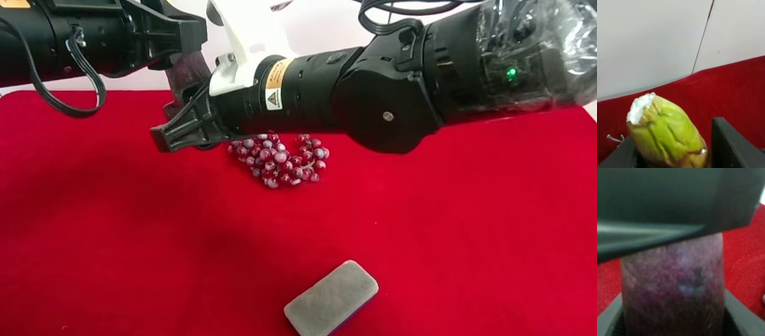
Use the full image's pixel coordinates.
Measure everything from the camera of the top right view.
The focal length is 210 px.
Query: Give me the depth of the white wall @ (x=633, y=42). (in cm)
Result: 46.3 centimetres.
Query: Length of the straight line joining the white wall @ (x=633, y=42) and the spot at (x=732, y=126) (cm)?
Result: 29.3 centimetres.
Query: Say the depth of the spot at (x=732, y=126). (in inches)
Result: 19.5 inches.
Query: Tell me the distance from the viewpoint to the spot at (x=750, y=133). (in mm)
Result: 486 millimetres.
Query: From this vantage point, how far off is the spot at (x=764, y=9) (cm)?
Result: 59.4 centimetres.
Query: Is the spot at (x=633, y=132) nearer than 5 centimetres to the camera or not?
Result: No.
